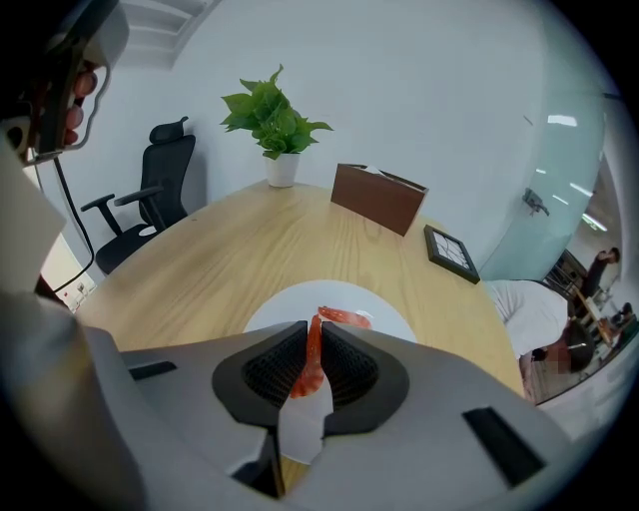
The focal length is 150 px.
**Question:** which is deeper the spot at pixel (453, 218) or the spot at pixel (375, 261)
Tell me briefly.
**Answer:** Probably the spot at pixel (453, 218).

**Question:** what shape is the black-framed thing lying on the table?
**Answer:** flat and rectangular

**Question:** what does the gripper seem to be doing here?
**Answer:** it seems to be picking up or putting down a shrimp at the white plate.

**Question:** Estimate the distance from the camera to the plate at (275, 308). Tell me briefly.
**Answer:** Roughly 129 millimeters from the viewpoint.

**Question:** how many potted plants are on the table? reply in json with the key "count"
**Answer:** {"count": 1}

**Question:** From the camera's point of view, is the shrimp at (311, 360) more than 60 millimeters away?
**Answer:** yes

